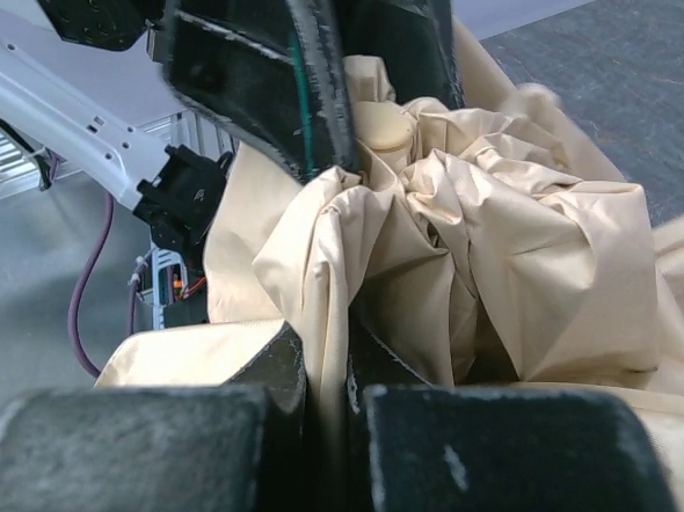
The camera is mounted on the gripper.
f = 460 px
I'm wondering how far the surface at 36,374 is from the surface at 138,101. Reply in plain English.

The distance of the surface at 138,101 from the surface at 36,374 is about 421 mm.

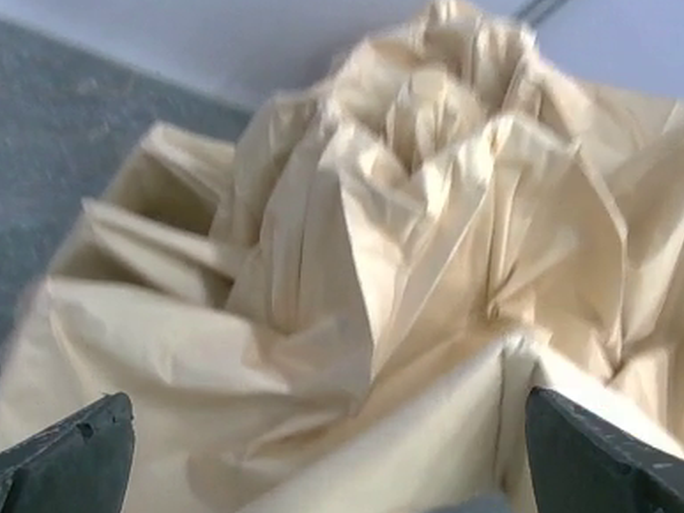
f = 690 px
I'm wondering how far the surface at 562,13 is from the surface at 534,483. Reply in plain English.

The distance of the surface at 534,483 from the surface at 562,13 is about 970 mm.

